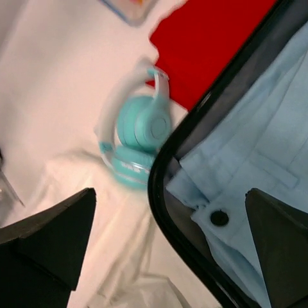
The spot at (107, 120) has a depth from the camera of 47.5 cm.
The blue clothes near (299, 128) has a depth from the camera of 22.9 cm.
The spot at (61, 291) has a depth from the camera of 10.5 cm.
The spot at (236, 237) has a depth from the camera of 23.1 cm.
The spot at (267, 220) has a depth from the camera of 11.2 cm.
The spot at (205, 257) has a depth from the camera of 25.2 cm.
